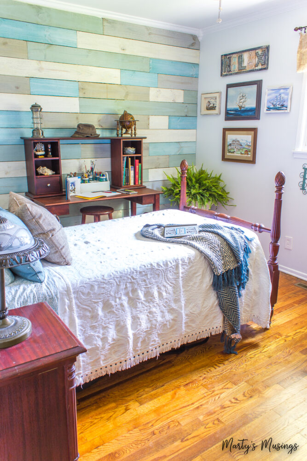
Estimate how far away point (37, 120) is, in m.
3.291
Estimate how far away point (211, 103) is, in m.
4.297
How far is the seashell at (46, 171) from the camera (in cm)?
338.3
